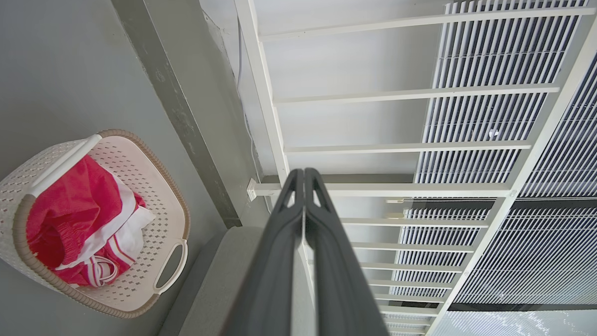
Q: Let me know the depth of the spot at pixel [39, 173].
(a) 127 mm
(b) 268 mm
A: b
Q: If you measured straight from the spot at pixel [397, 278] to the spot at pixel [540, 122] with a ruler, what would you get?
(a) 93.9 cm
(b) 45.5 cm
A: a
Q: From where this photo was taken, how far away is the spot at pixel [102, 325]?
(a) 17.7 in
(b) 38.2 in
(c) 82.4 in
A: a
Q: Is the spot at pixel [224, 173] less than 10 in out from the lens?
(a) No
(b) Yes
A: a
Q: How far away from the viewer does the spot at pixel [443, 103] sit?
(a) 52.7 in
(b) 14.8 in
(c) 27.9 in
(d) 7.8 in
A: c
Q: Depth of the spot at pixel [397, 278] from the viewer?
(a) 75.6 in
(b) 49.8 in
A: b
